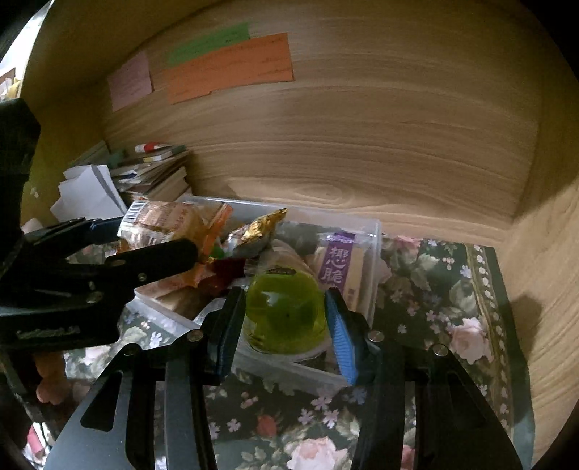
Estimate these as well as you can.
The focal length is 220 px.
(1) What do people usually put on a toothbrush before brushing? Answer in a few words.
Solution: A bit of toothpaste
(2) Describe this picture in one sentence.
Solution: A black gripper holds a round green item in front of a clear bin of snack-like packets, on a dark floral cloth with a curved wooden panel behind.
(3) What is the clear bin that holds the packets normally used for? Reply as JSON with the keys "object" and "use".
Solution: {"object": "clear bin", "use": "storing and organising small items"}
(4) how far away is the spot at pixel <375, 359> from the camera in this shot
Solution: Depth: 0.065m.
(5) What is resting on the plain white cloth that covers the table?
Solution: The cloth isn't plain white but dark with a floral pattern, and a clear bin of packets rests on it.
